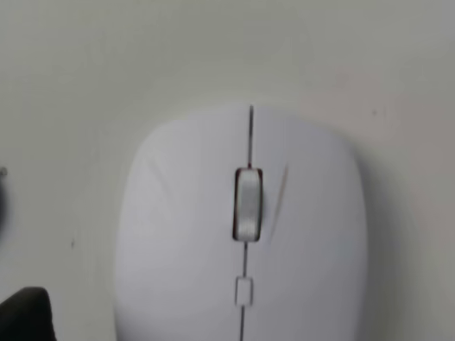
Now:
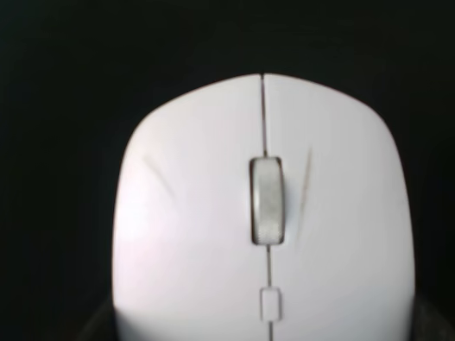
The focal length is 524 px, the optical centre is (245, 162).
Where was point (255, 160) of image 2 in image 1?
moved
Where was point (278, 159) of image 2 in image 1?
moved
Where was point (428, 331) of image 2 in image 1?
on the gripper
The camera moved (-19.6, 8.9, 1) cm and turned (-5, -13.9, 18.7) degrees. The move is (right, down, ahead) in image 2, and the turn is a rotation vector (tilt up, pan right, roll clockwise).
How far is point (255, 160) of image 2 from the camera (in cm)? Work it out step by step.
In image 1: it moved, so can't triangulate
Depth ≈ 10.2 cm
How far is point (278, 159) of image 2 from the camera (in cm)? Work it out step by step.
In image 1: it moved, so can't triangulate
Depth ≈ 10.2 cm
